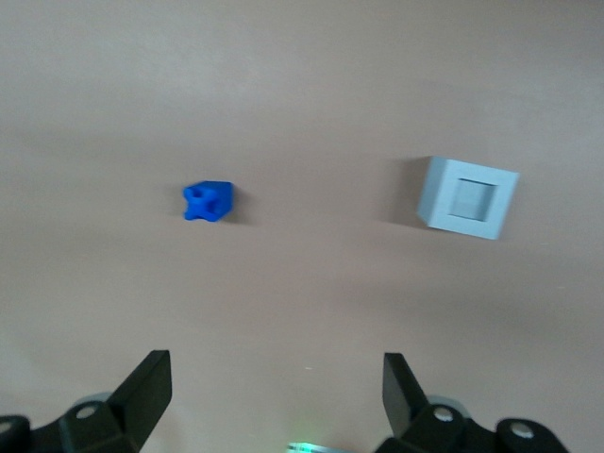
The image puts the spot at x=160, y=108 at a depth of 21 in.
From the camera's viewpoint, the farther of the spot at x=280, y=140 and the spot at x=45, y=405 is the spot at x=45, y=405.
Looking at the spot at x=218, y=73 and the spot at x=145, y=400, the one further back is the spot at x=218, y=73.
